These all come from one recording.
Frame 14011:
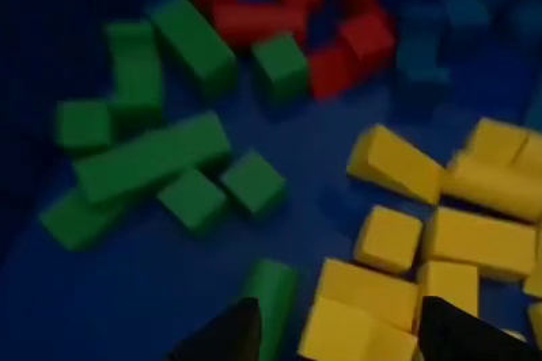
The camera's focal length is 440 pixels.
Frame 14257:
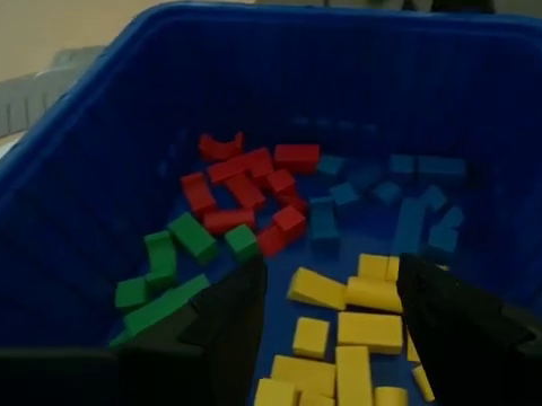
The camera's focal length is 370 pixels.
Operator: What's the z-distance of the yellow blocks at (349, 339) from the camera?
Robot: About 34.6 cm.
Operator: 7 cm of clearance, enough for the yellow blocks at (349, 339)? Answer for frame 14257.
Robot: Yes.
